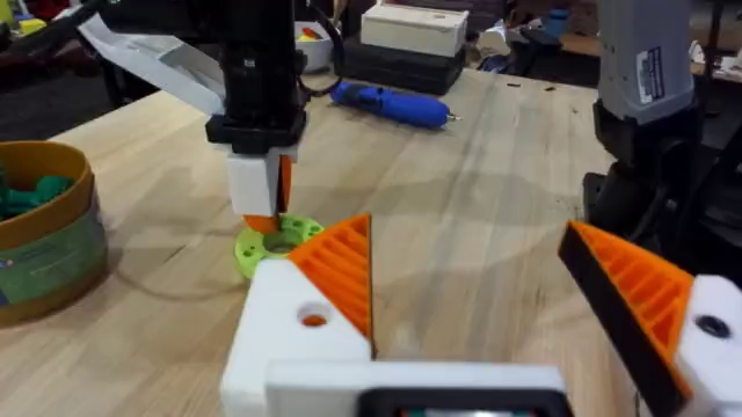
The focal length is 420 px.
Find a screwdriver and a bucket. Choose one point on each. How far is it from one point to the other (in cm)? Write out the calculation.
Screwdriver: pixel (388, 105), depth ≈ 66.8 cm
Bucket: pixel (46, 233), depth ≈ 30.9 cm
Offset in the image plane ≈ 32.6 cm
Depth offset = 66.8 − 30.9 = 35.9 cm
Straight-line distance = √(offset in the image plane² + depth offset²) = √(32.6² + 35.9²) = 48.5 cm
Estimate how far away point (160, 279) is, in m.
0.382
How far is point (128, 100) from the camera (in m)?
2.573
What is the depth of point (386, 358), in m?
0.327
